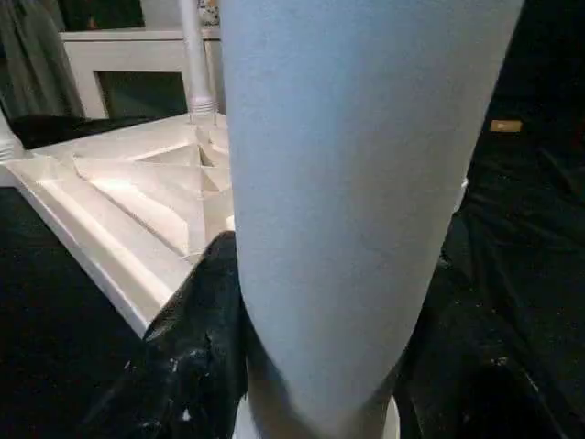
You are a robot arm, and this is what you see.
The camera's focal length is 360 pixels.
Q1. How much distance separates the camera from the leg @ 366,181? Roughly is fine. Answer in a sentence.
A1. The leg @ 366,181 sits about 51 mm away.

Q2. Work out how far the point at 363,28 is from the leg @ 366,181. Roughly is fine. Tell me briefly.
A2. About 19 mm.

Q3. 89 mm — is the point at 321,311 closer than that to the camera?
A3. yes

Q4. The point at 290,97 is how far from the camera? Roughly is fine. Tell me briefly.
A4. Close to 48 mm.

